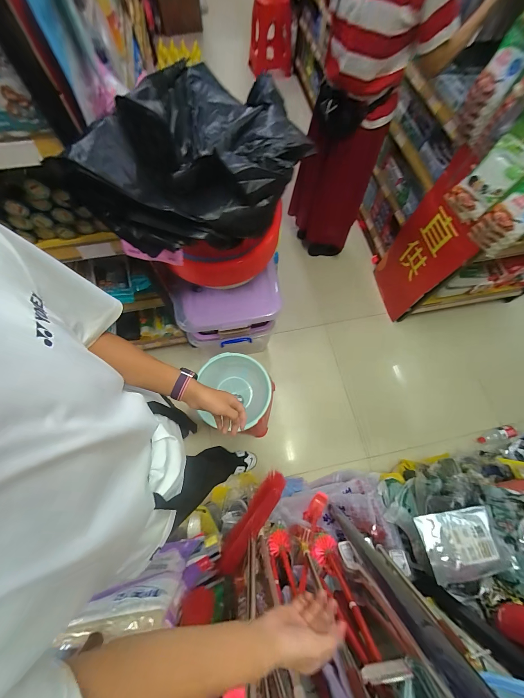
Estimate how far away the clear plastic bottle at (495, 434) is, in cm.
138.5
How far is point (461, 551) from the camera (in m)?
0.819
